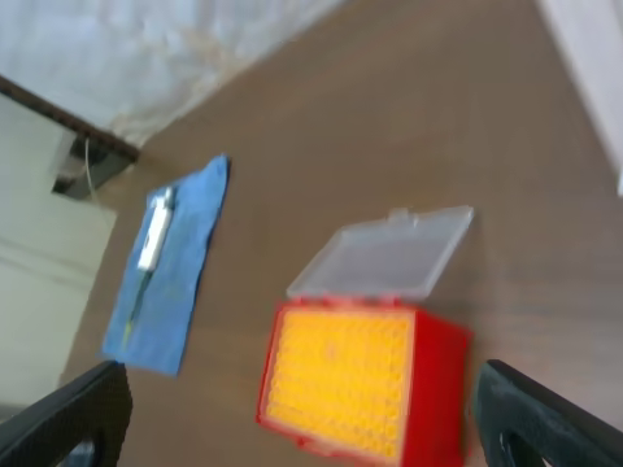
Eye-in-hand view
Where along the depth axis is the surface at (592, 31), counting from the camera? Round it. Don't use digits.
Sixteen centimetres
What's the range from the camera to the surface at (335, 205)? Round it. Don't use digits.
Forty-one centimetres
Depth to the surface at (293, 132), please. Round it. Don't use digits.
Fifty-one centimetres
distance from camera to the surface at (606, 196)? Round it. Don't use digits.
Twenty-four centimetres
